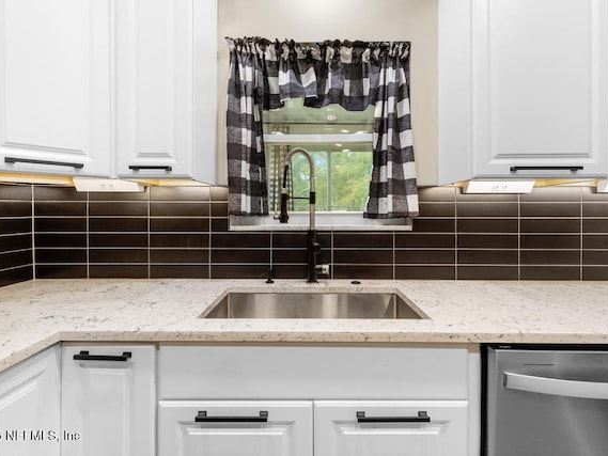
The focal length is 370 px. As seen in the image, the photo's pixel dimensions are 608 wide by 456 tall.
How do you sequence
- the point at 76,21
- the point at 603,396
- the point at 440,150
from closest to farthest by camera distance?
the point at 603,396
the point at 76,21
the point at 440,150

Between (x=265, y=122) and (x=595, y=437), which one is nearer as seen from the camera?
(x=595, y=437)

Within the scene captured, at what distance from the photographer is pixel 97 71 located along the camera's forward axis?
4.47 feet

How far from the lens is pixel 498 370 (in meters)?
1.05

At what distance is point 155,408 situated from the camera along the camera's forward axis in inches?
42.4

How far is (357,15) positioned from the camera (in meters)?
1.77

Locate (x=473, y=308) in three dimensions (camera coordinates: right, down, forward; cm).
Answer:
(61, 29, 131)

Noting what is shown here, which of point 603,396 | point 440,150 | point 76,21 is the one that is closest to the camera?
point 603,396

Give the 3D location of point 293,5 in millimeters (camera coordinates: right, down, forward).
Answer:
(-51, -1070, 1761)

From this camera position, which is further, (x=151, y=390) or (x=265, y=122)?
(x=265, y=122)

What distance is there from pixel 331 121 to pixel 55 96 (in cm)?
119

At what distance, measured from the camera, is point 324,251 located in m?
1.82

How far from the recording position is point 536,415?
1.04 meters

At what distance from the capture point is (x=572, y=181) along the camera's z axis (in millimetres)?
1526

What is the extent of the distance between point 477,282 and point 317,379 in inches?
42.2

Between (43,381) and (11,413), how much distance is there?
0.36 ft

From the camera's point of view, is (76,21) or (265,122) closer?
(76,21)

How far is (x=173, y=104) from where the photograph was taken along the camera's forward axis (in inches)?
56.2

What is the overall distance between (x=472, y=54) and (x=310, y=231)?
969mm

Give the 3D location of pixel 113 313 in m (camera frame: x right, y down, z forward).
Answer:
(-0.64, 0.29, 1.22)

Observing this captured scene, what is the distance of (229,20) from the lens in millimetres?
1750

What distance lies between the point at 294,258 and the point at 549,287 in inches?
46.6

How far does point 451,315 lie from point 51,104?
1.52 metres
